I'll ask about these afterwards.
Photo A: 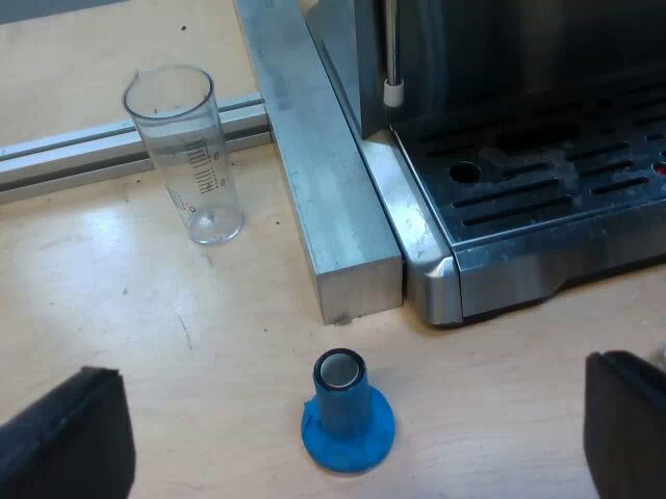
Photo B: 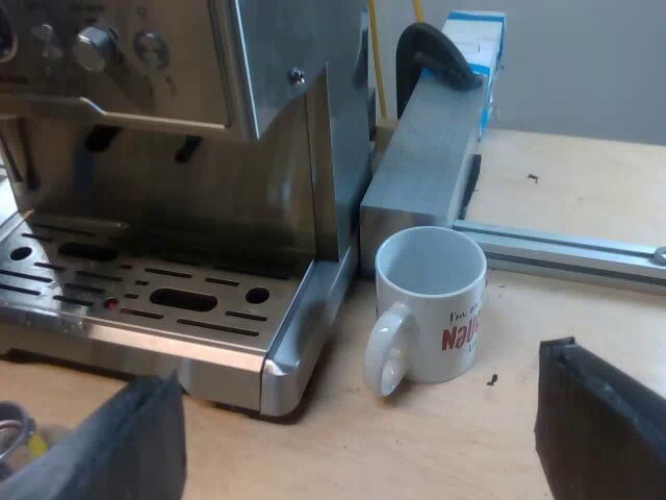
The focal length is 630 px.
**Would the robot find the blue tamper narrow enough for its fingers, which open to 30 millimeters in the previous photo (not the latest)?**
No.

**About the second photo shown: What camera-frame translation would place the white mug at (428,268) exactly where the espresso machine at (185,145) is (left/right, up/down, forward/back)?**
Left: 193 millimeters, up: 97 millimeters, back: 11 millimeters.

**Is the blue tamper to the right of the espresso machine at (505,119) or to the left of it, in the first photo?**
Left.

